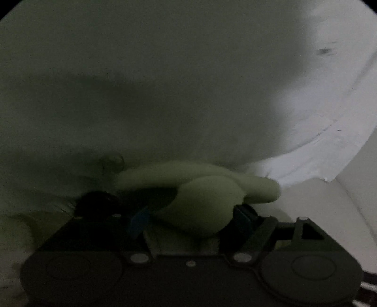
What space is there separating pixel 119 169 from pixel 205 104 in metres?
0.12

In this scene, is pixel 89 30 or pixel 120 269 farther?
pixel 89 30

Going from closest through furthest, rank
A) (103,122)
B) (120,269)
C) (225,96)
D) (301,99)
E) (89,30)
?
(120,269)
(89,30)
(103,122)
(225,96)
(301,99)

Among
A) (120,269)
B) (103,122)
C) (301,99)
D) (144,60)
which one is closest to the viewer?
(120,269)

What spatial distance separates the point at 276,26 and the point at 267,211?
1.079 ft

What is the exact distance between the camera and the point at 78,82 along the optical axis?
0.11 meters

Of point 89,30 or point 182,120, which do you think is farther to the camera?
point 182,120

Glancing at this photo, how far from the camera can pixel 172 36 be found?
0.358 ft

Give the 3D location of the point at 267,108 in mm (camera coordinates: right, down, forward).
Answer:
(95, -71, 204)

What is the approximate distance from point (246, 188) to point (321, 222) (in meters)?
0.35

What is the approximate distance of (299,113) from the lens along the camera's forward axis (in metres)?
0.23

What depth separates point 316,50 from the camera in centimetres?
14.9

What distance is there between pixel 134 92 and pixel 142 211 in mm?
99

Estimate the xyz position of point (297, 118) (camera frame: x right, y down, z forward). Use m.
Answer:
(0.167, -0.072, 0.239)

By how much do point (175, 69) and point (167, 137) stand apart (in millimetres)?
75

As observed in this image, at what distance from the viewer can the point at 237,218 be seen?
0.13m

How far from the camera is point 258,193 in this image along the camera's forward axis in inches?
9.42

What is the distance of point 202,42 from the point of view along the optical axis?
12.0cm

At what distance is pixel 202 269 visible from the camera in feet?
0.17

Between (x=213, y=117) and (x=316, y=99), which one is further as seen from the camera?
(x=316, y=99)

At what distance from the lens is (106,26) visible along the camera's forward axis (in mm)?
84

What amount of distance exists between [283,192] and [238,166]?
21.3 cm

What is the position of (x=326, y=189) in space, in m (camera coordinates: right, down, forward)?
(0.502, 0.097, 0.513)
